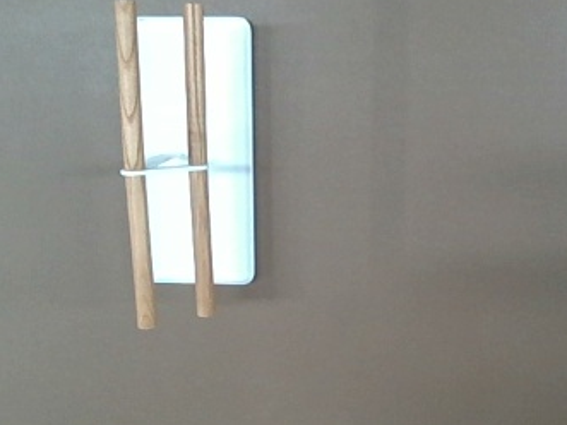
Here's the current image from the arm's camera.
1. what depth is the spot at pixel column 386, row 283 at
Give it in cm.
61.8 centimetres
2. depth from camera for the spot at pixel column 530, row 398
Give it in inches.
24.4 inches
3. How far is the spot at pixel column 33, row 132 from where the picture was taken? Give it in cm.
63.2 centimetres
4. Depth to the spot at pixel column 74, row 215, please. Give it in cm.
64.1 centimetres
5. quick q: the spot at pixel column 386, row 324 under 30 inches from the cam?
Yes
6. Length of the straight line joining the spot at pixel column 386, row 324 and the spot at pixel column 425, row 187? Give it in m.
0.136 metres
